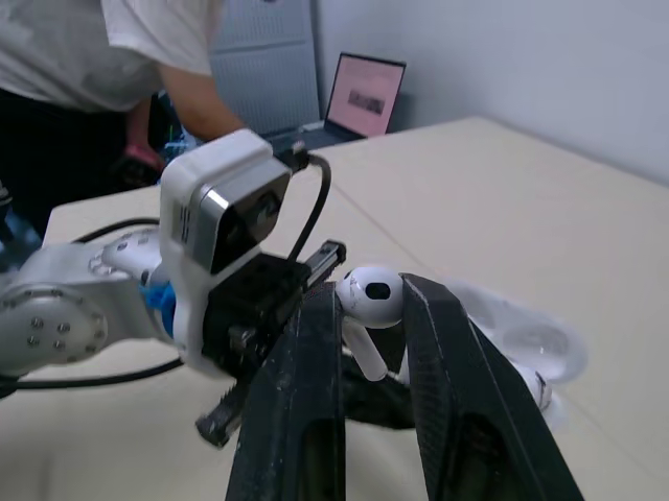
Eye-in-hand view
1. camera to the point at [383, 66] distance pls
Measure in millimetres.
The point at [383, 66] lies at roughly 1037 millimetres from the camera.
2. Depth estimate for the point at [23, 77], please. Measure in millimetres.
The z-distance from the camera to the point at [23, 77] is 791 millimetres.
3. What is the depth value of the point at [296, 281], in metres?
From the lens, the point at [296, 281] is about 0.182 metres away.
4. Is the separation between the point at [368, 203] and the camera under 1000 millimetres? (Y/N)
Y.
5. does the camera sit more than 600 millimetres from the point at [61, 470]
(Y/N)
N.
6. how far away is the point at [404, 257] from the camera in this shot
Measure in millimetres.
The point at [404, 257] has a depth from the camera of 459 millimetres.
